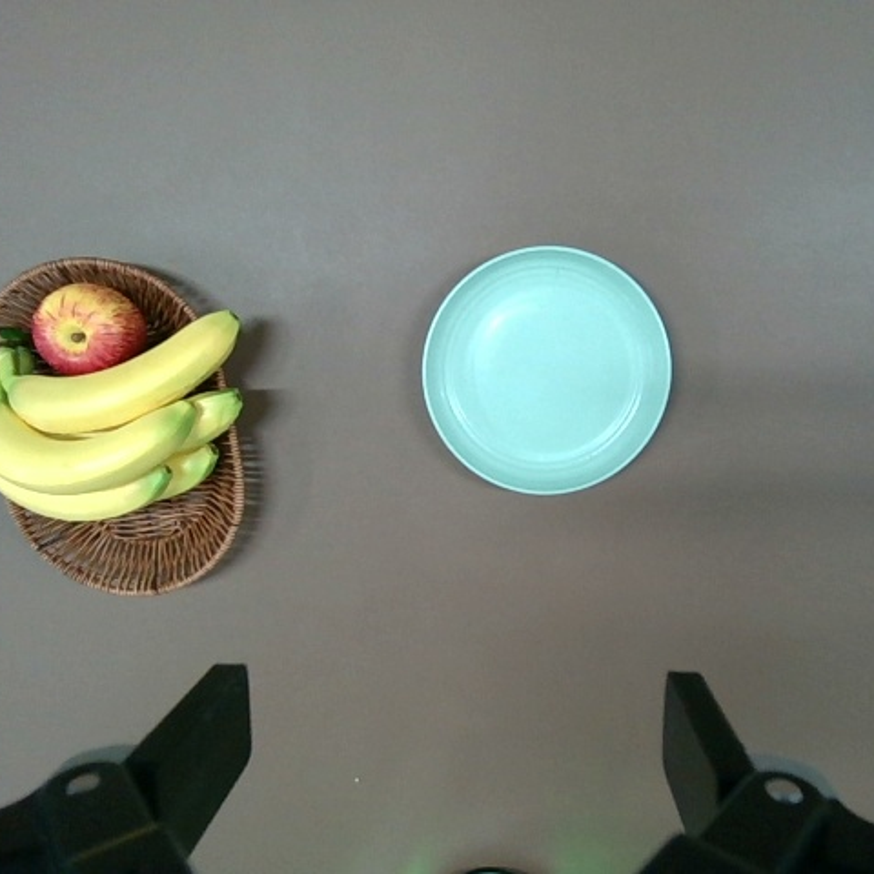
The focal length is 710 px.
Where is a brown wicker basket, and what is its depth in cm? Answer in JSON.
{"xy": [155, 550], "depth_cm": 61.1}
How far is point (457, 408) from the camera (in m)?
0.58
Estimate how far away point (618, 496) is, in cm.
60.9
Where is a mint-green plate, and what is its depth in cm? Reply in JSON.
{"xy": [547, 350], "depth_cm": 57.9}
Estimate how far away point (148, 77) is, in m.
0.55
